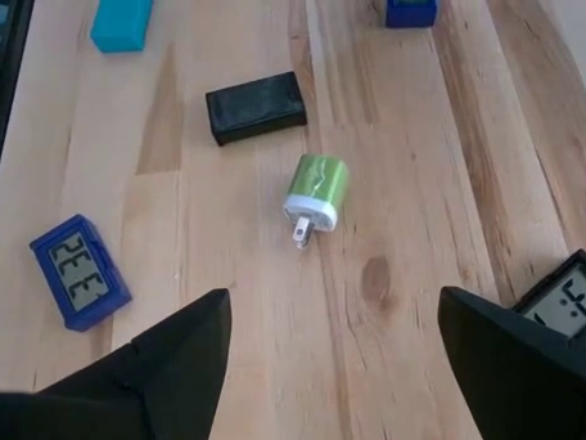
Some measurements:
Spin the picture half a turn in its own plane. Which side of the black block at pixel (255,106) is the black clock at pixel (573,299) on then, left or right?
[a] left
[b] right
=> a
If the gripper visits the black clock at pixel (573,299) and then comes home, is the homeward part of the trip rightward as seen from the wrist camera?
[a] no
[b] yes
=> a
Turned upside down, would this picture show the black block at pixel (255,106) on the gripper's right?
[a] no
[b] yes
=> b
